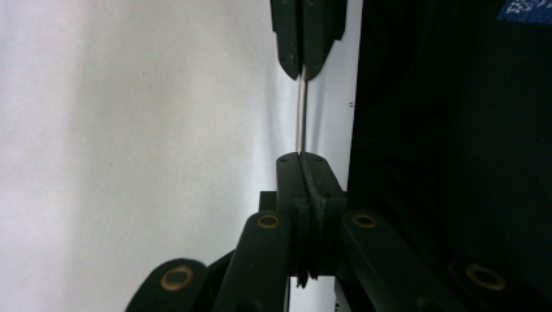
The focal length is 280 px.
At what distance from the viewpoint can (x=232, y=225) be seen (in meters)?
0.168

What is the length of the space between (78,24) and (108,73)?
3.8cm

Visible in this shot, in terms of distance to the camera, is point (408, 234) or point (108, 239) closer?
point (108, 239)

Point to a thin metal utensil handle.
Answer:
(300,117)

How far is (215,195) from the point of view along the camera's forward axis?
0.170 m

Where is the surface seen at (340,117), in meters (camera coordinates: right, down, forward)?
(0.038, -0.023, 0.169)

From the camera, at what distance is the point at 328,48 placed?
123 mm

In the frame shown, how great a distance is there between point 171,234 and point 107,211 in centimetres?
4.2

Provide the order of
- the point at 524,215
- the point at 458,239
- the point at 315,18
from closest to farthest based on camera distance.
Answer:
the point at 315,18
the point at 524,215
the point at 458,239

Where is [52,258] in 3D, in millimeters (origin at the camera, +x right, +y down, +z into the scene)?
(-137, 62, 171)

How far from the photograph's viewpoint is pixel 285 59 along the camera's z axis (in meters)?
0.122

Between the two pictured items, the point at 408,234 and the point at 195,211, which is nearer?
the point at 195,211

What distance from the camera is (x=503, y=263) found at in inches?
6.49

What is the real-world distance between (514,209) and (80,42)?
28.4 centimetres

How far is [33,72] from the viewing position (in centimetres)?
17.8

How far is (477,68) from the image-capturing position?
0.628ft

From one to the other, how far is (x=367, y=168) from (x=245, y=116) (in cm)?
10.7

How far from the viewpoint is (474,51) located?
0.194 m
